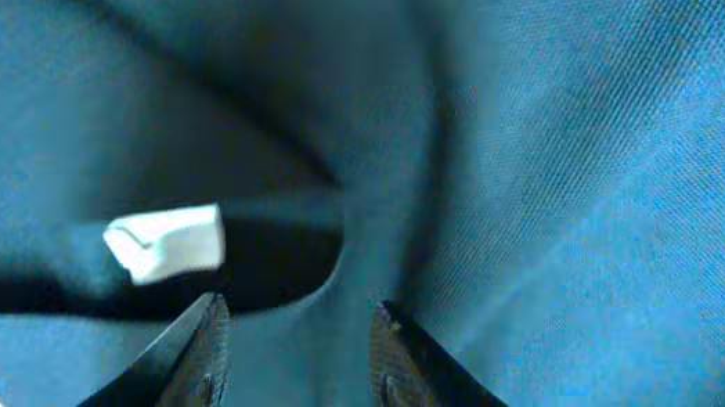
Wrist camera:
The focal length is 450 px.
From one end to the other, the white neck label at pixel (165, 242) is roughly 3 centimeters.
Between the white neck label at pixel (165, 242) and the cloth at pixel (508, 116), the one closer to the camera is the cloth.
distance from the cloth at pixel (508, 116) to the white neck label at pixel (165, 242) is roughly 10 centimeters
